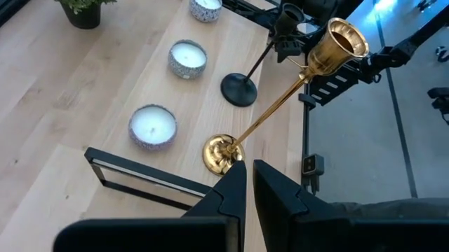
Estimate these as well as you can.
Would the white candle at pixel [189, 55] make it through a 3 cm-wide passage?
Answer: No
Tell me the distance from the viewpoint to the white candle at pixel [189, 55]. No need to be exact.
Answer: From the lens, the white candle at pixel [189, 55] is about 37 cm away.
